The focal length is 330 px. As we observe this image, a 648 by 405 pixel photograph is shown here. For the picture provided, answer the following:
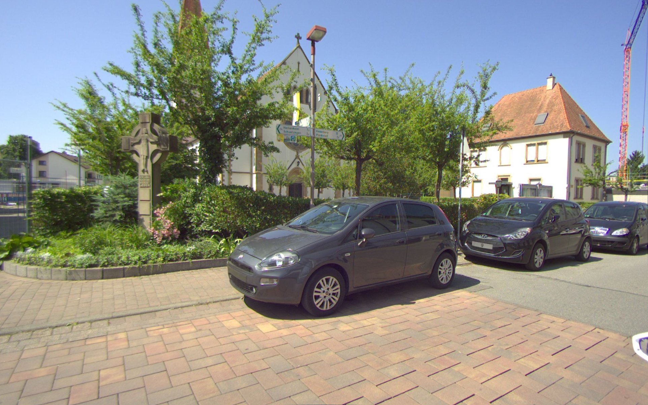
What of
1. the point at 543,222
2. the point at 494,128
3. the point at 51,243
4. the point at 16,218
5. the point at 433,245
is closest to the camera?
the point at 433,245

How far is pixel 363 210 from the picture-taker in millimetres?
4753

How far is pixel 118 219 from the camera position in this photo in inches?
309

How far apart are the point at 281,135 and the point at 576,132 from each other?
36275 mm

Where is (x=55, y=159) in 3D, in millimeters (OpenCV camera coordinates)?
(-59323, -9232, 74041)

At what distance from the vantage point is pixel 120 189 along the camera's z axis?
7648 mm

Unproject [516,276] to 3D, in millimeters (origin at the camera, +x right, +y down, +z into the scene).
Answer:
(3834, 1406, 6578)

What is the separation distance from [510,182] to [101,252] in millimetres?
37856

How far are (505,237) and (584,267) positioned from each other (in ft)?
6.79

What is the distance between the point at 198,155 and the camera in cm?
709

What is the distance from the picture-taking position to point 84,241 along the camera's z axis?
5918 millimetres

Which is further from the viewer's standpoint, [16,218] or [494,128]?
[16,218]

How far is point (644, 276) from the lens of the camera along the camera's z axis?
22.5 feet

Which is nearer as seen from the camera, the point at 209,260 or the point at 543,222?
the point at 209,260

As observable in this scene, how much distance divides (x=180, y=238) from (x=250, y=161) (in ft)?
104

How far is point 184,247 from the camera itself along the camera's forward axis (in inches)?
270

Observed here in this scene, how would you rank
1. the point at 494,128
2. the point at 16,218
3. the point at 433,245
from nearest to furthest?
the point at 433,245, the point at 494,128, the point at 16,218

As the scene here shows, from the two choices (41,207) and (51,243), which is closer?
(51,243)

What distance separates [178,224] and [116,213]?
1348mm

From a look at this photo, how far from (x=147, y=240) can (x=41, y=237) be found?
74.9 inches

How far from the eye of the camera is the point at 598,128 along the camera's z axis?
3649cm

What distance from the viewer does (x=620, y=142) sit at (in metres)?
66.0

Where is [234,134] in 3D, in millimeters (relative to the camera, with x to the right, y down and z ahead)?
(-1965, -1432, 7334)
